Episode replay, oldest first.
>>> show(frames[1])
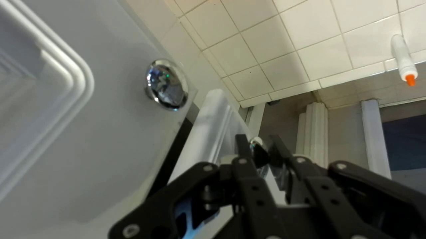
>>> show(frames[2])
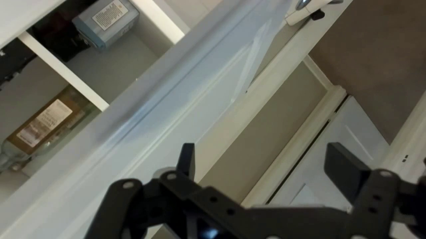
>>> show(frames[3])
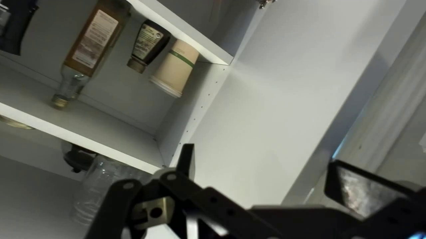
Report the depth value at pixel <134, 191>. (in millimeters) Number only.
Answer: 104
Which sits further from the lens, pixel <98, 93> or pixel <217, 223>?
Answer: pixel <98, 93>
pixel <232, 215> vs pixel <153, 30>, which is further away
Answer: pixel <153, 30>
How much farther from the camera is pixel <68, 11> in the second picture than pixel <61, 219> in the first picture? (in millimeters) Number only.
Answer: 465
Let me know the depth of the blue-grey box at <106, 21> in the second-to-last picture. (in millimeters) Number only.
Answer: 578
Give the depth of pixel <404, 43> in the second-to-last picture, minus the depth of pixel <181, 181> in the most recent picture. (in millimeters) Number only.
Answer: 1652
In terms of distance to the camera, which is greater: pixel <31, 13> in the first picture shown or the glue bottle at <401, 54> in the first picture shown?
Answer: glue bottle at <401, 54> in the first picture shown
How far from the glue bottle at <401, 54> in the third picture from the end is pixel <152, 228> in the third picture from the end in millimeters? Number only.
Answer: 622
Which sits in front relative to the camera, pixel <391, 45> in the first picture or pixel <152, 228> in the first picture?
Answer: pixel <152, 228> in the first picture
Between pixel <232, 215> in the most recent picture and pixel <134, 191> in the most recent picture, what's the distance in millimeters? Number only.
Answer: 45
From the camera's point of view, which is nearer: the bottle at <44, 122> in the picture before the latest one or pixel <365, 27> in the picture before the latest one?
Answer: bottle at <44, 122> in the picture before the latest one
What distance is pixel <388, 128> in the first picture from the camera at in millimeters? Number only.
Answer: 1869
